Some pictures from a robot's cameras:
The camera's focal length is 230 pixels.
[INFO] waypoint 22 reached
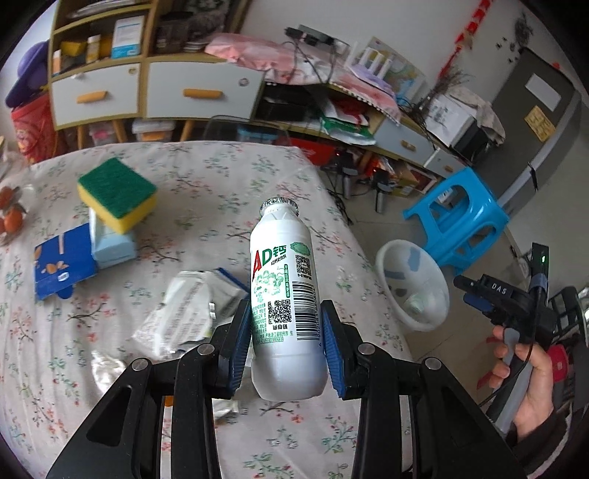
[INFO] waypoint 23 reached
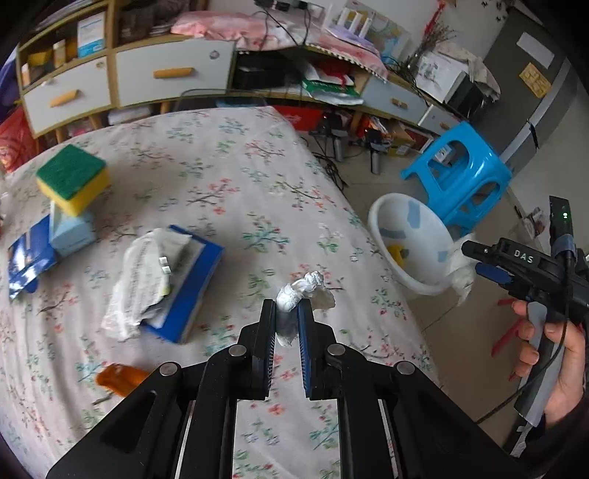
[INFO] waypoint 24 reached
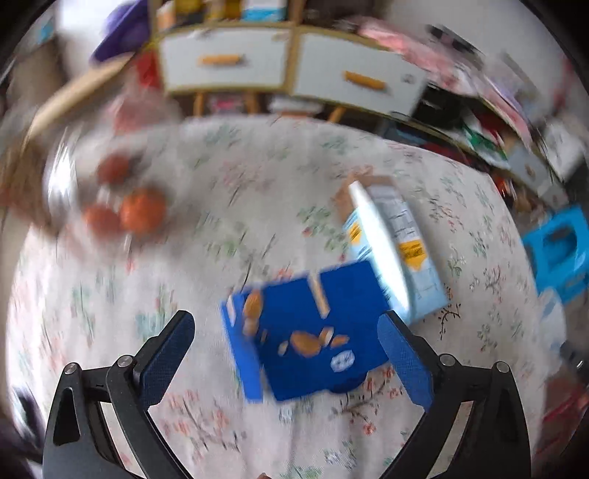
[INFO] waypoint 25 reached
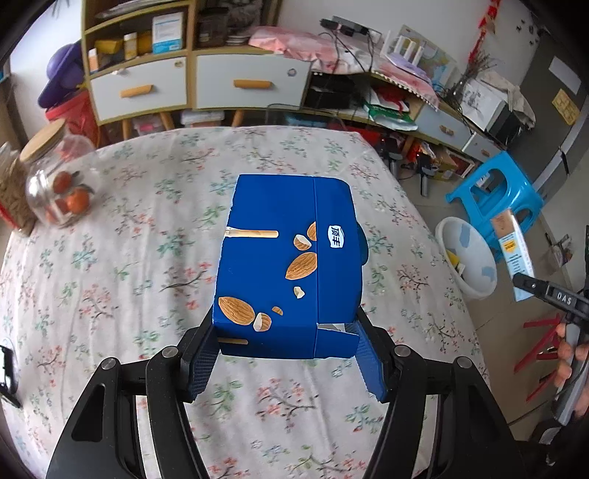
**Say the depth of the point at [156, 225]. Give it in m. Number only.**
0.233

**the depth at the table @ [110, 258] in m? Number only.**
0.199

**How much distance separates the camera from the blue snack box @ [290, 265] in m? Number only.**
0.102

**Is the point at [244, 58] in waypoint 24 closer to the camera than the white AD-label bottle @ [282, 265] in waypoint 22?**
No

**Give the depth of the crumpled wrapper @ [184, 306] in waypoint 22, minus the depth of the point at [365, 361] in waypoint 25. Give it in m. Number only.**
0.092

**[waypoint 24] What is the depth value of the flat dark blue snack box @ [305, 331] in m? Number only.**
0.121

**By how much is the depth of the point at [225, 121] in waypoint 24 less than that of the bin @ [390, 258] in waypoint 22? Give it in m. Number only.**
0.188

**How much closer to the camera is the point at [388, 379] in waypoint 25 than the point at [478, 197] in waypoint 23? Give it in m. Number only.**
1.021

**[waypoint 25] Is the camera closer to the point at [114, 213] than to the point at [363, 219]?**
Yes

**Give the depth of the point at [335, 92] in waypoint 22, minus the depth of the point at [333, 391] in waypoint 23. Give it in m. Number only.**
0.716

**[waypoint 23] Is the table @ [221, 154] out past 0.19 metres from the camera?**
Yes

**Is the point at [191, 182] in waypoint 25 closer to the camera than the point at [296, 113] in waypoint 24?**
Yes

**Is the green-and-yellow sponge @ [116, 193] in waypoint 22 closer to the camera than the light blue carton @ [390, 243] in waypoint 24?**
No

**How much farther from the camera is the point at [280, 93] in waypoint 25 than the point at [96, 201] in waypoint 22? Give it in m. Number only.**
0.478

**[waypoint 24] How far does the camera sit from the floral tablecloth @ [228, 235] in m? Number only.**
0.166

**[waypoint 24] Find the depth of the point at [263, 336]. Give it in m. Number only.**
0.117

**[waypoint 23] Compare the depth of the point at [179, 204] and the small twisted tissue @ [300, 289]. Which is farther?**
point at [179, 204]

